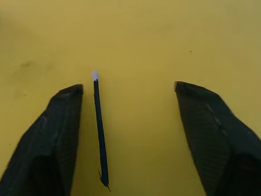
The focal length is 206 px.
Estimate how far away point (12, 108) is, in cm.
10.0
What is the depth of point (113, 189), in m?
0.079
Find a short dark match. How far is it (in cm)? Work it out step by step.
Location: (99, 132)
Edges: (93, 71), (105, 186)
Size in the image = sqrt((105 - 93)^2 + (186 - 71)^2) = 116 px
True size ≈ 5.6 cm
Distance from the camera = focal length * true size / size in the image = 206 * 5.6 / 116 = 9.9 cm
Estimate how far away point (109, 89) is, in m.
0.109
